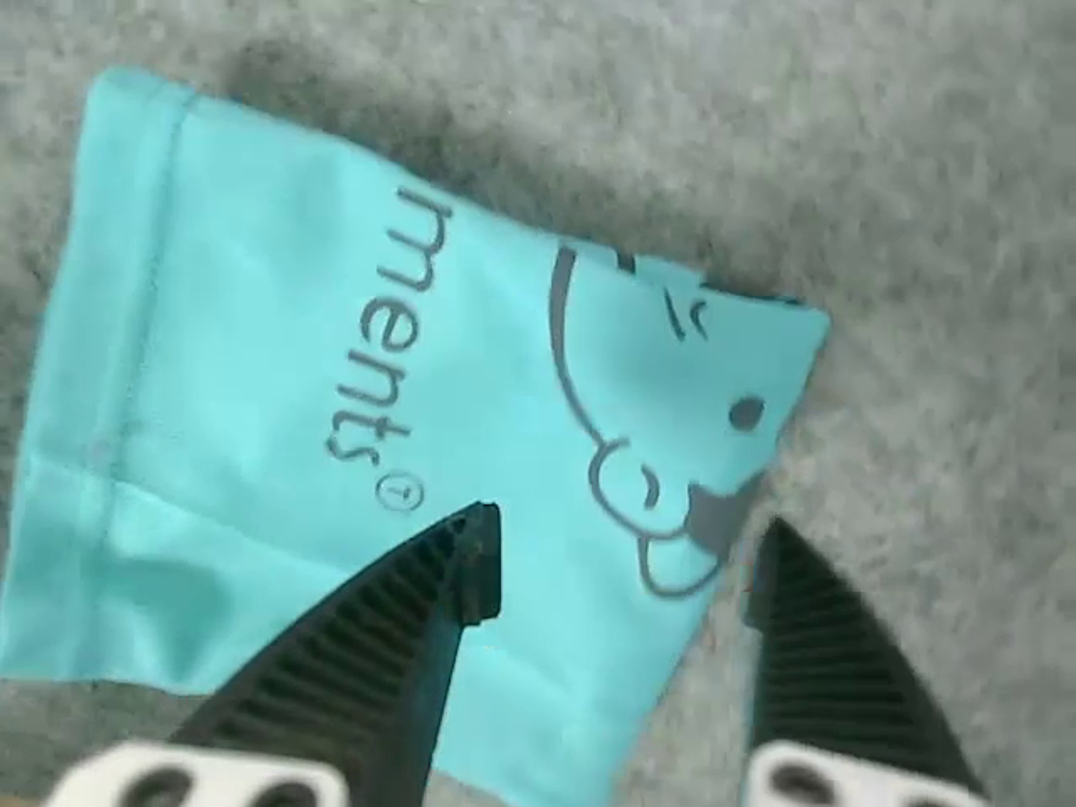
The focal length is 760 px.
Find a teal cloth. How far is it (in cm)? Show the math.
Location: (337, 337)
Edge pixels: (36, 362), (711, 592)
Apparent size = √((711 − 36)² + (592 − 362)²) = 713 px
Actual size ≈ 18.0 cm
Depth = focal length × actual size / apparent size = 760 × 18.0 / 713 = 19.2 cm
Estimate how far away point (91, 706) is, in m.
0.231
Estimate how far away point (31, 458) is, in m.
0.190
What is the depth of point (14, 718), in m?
0.233
